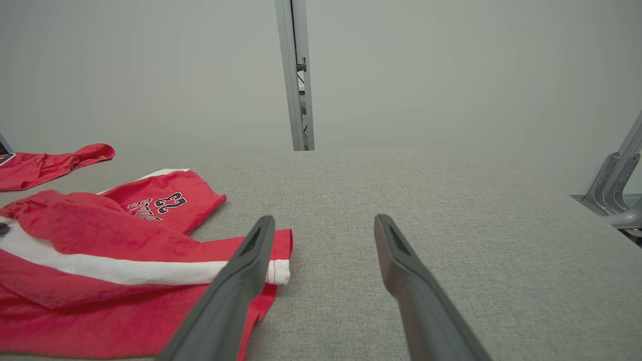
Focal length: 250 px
Input: Range to point (337,140)? In centimetres, please. Tell me briefly.
Output: The depth is 75.6 centimeters.
Input: Range to point (177,186)? In centimetres, please. Tell me briefly.
Output: The depth is 32.0 centimeters.
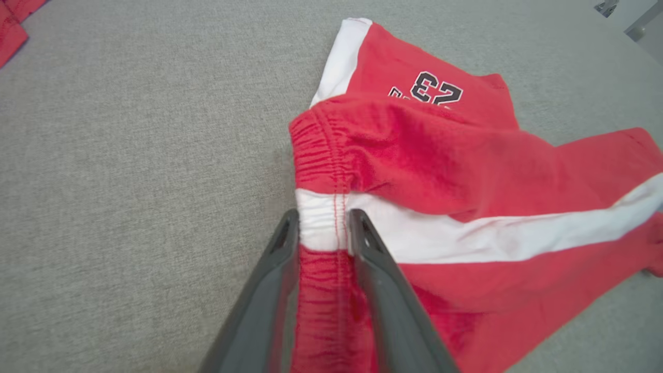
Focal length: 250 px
Input: Range to point (320,92)? In centimetres, please. Tell me briefly.
Output: The depth is 16.9 centimeters.
Input: Range to point (320,256)? In centimetres, please. Tell me briefly.
Output: The depth is 10.1 centimeters.
